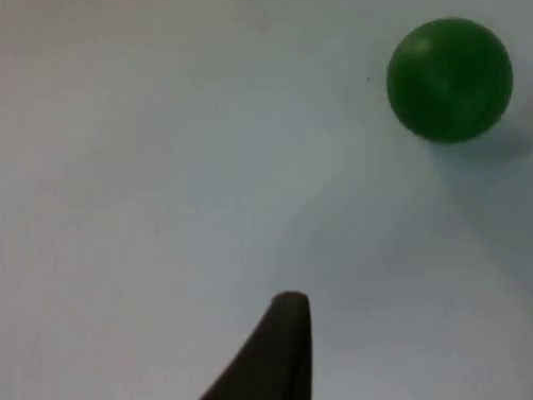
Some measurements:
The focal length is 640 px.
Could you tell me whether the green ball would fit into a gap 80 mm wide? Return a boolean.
True
